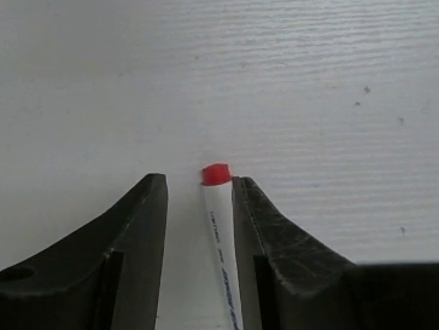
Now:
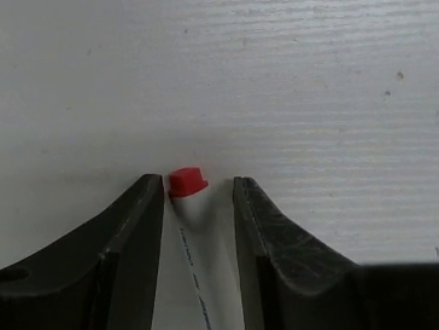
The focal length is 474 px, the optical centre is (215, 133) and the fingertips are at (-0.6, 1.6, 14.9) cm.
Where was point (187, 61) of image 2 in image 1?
[198, 80]
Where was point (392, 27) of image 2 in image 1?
[359, 52]
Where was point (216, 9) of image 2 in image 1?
[220, 40]
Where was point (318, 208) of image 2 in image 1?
[305, 197]
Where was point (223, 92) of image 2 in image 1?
[227, 105]
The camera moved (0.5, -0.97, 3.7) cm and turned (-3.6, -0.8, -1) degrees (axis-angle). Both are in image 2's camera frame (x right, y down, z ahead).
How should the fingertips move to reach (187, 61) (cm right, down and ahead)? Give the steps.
In image 1: (198, 80)
Lens distortion: small
Without the rotation = (198, 80) rotated by (3.6, 0.8, 1) degrees = (206, 49)
Parallax in x = 206 - 187 = 19 px
Pixels from centre = 206 - 215 = -9 px
Depth = (focal length * move right - pixels from centre * move ahead) / parallax = (474 * 0.5 - (-9) * 3.7) / 19 = (237 - (-33.3)) / 19 = 270.3 / 19 = 14.2 cm
Right of the camera = (x - centre x) * depth / focal length = (187 - 215) * 14.2 / 474 = -0.8 cm
Down from the camera = (y - centre y) * depth / focal length = (61 - 133) * 14.2 / 474 = -2.2 cm
Offset = (right, down, depth) - fingertips = (-0.8, -2.2, 14.2) - (-0.6, 1.6, 14.9) = (-0.2, -3.8, -0.7) cm
Would the fingertips close on that exact spot? no
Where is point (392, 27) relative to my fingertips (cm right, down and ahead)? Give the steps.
In image 1: (359, 52)
Lens distortion: small
Without the rotation = (359, 52) rotated by (3.6, 0.8, 1) degrees = (370, 23)
Parallax in x = 370 - 392 = -22 px
Pixels from centre = 370 - 215 = 155 px
Depth = (focal length * move right - pixels from centre * move ahead) / parallax = (474 * 0.5 - 155 * 3.7) / (-22) = (237 - 573.5) / (-22) = -336.5 / (-22) = 15.3 cm
Right of the camera = (x - centre x) * depth / focal length = (392 - 215) * 15.3 / 474 = 5.7 cm
Down from the camera = (y - centre y) * depth / focal length = (27 - 133) * 15.3 / 474 = -3.4 cm
Offset = (right, down, depth) - fingertips = (5.7, -3.4, 15.3) - (-0.6, 1.6, 14.9) = (6.3, -5.0, 0.4) cm
Would the fingertips close on that exact spot? no
